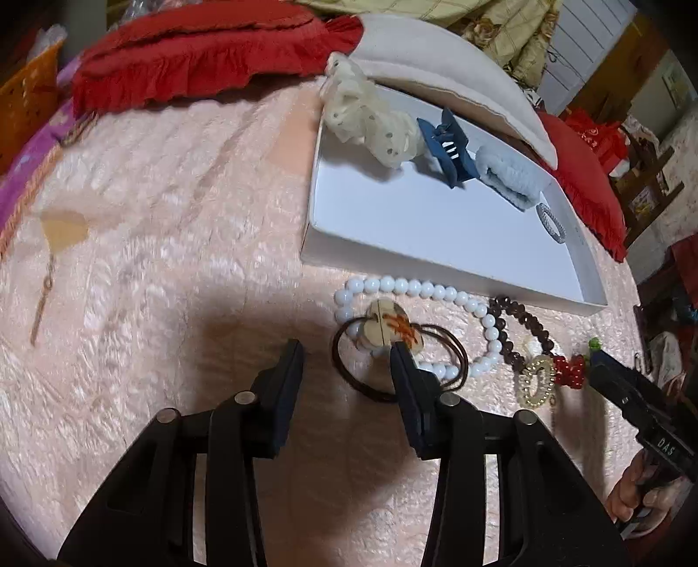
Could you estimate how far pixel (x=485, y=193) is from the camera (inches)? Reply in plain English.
Roughly 9.3 in from the viewpoint.
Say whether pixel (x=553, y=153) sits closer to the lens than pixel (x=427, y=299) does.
No
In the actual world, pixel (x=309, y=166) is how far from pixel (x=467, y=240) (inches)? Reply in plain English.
It comes to 5.2 in.
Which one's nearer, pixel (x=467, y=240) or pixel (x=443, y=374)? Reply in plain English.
It looks like pixel (x=443, y=374) is nearer.
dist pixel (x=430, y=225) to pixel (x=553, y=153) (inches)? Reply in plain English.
roughly 14.1 in
